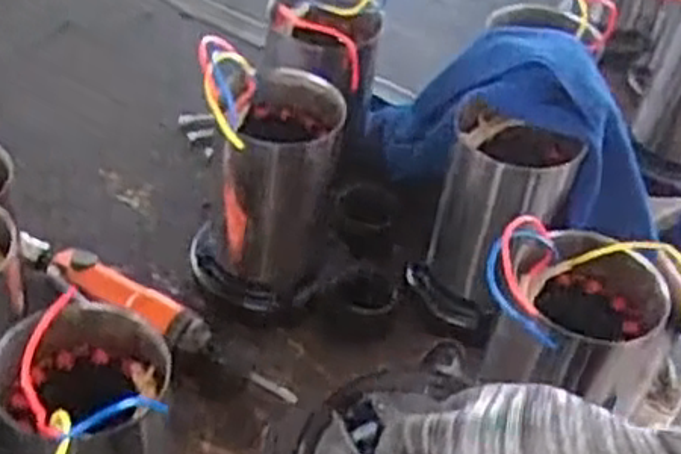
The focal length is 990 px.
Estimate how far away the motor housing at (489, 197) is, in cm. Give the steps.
Edges: (530, 123), (449, 325)
Real size ~ 16.4 cm
Size in the image = sqrt((530 - 449)**2 + (325 - 123)**2) = 218 px
Depth = focal length * real size / size in the image = 990 * 16.4 / 218 = 74.5 cm
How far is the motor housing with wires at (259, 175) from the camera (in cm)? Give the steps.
Edges: (273, 67), (263, 315)
Real size ~ 18.7 cm
Size in the image = sqrt((273 - 263)**2 + (315 - 67)**2) = 248 px
Depth = focal length * real size / size in the image = 990 * 18.7 / 248 = 74.6 cm
